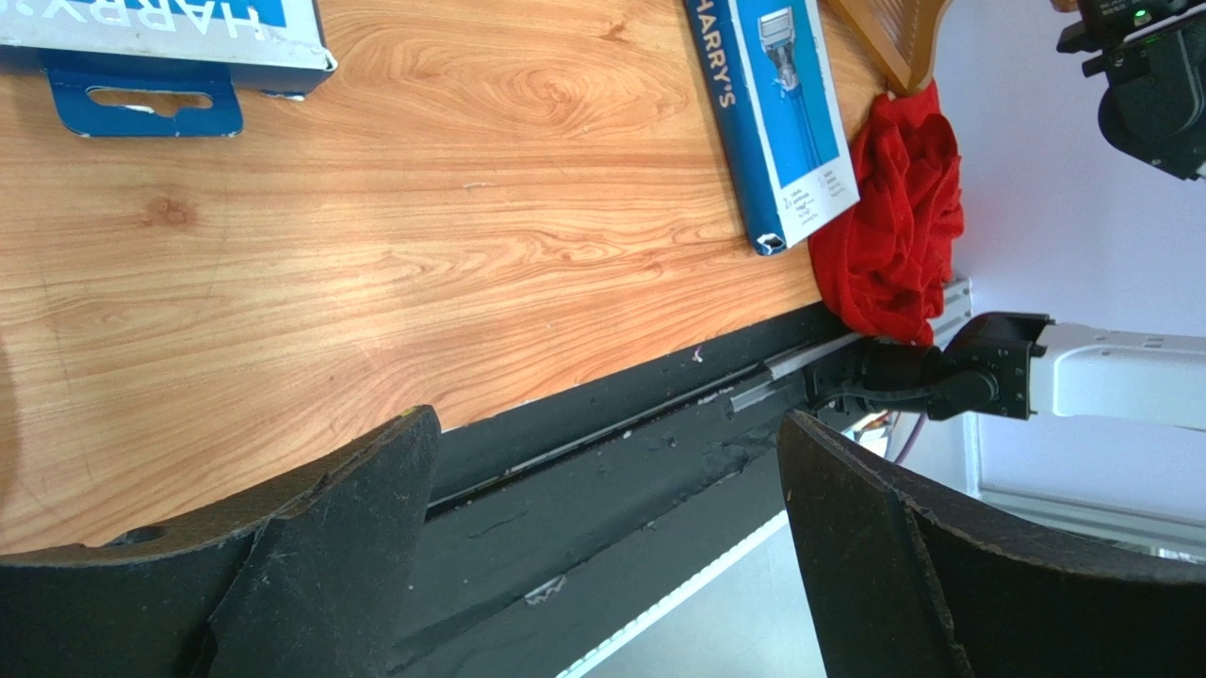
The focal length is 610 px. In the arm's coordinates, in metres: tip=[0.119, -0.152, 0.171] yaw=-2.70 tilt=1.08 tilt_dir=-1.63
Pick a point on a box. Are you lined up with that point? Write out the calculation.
Box: pixel (759, 39)
Spot straight below the gripper: (363, 387)
Gap right in the picture: about 0.250 m
Gap up in the picture: about 0.232 m
Picture right, in the arm's axes = (cos(yaw), sin(yaw)) = (cos(-2.70), sin(-2.70)) = (-0.904, -0.427)
Picture up, in the arm's axes = (-sin(yaw), cos(yaw)) = (0.427, -0.904)
Move = gap right * picture right + gap up * picture up = 0.250 * (-0.904, -0.427) + 0.232 * (0.427, -0.904) = (-0.127, -0.316) m
Goal = tip + move = (0.119, -0.152) + (-0.127, -0.316) = (-0.008, -0.468) m
Length of the move = sqrt((-0.127)^2 + (-0.316)^2) = 0.341 m
Lined up (within 0.02 m)? 0.341 >= 0.02, so no
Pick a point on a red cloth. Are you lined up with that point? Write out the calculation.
Red cloth: pixel (881, 250)
Spot straight below the gripper: (363, 387)
Gap right in the picture: about 0.419 m
Gap up in the picture: about 0.105 m
Picture right, in the arm's axes = (cos(yaw), sin(yaw)) = (cos(-2.70), sin(-2.70)) = (-0.904, -0.427)
Picture up, in the arm's axes = (-sin(yaw), cos(yaw)) = (0.427, -0.904)
Move = gap right * picture right + gap up * picture up = 0.419 * (-0.904, -0.427) + 0.105 * (0.427, -0.904) = (-0.334, -0.274) m
Goal = tip + move = (0.119, -0.152) + (-0.334, -0.274) = (-0.215, -0.426) m
Length of the move = sqrt((-0.334)^2 + (-0.274)^2) = 0.432 m
Lined up (within 0.02 m)? 0.432 >= 0.02, so no
